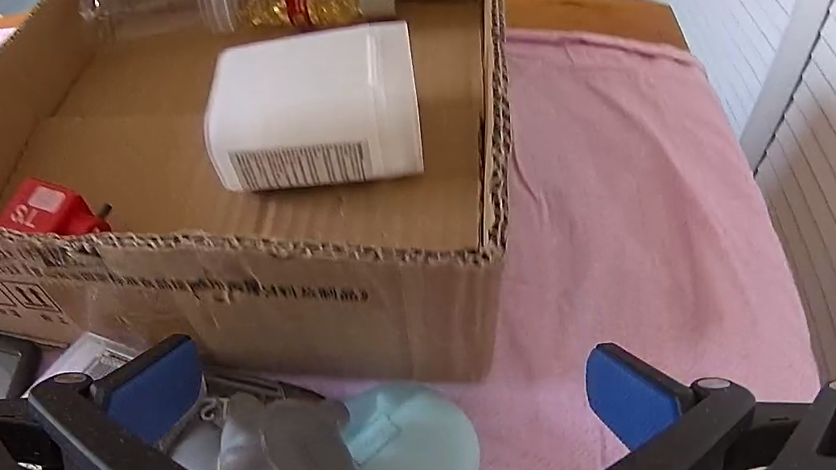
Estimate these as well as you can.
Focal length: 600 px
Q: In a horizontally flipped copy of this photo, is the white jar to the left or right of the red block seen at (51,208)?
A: left
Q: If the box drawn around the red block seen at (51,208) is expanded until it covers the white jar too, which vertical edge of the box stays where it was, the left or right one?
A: left
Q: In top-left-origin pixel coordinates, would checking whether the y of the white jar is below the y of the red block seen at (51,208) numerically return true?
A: yes
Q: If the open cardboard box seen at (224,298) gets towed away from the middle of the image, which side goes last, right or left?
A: right
